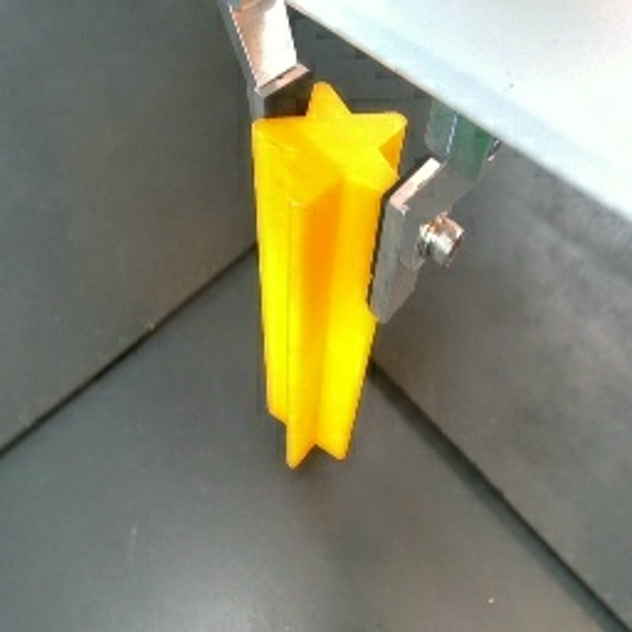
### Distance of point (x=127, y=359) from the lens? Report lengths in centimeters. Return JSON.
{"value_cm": 28.8}

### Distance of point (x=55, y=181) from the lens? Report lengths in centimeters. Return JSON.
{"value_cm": 25.5}

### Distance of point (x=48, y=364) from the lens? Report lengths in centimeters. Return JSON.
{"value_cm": 25.7}

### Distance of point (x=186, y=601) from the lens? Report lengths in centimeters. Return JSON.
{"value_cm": 21.8}

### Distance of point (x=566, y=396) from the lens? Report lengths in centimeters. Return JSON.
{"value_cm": 22.7}

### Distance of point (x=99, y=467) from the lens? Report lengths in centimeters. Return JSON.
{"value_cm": 25.0}

